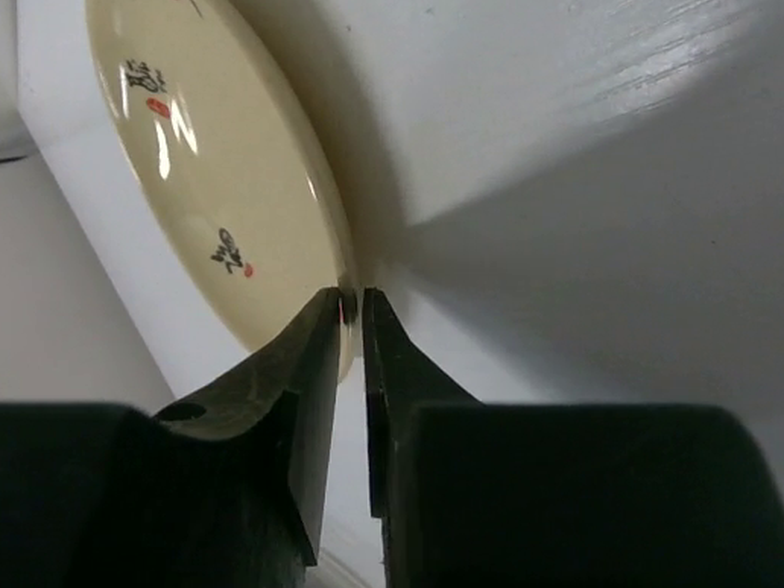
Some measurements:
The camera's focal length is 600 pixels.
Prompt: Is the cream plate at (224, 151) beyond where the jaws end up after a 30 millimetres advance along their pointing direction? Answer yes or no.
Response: Yes.

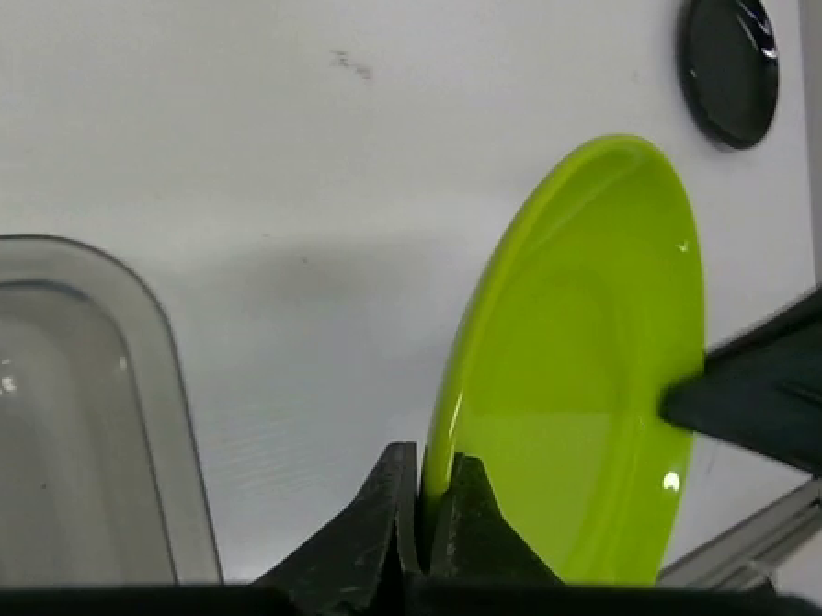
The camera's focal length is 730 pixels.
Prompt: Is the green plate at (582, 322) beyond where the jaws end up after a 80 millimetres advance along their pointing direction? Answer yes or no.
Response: No.

